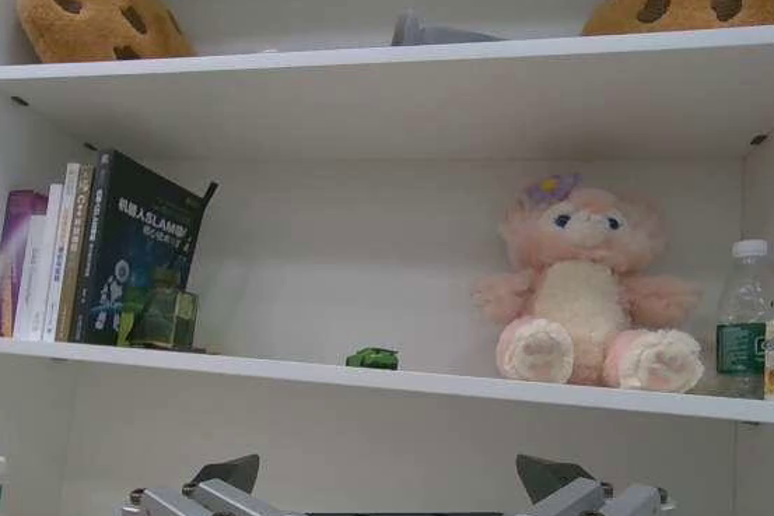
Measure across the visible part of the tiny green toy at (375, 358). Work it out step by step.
Real size: about 5.4 cm
Opposite edges: (350, 356), (398, 360)
Size in the image = sqrt((398 - 350)^2 + (360 - 356)^2) = 48 px
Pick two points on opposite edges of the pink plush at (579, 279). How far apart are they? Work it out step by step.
Real size: about 20.4 cm
Opposite edges: (506, 274), (695, 289)
Size in the image = sqrt((695 - 506)^2 + (289 - 274)^2) = 190 px
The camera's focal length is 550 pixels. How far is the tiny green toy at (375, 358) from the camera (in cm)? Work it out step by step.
Distance = focal length * real size / size in the image = 550 * 5.4 / 48 = 61.9 cm
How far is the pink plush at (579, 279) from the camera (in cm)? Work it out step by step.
Distance = focal length * real size / size in the image = 550 * 20.4 / 190 = 59.1 cm
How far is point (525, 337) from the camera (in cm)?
53.2
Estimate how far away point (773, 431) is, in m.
0.594
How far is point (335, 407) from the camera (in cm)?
79.8
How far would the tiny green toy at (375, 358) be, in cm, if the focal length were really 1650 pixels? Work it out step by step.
Distance = focal length * real size / size in the image = 1650 * 5.4 / 48 = 185.6 cm
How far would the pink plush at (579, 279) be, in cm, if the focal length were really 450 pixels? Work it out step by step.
Distance = focal length * real size / size in the image = 450 * 20.4 / 190 = 48.3 cm
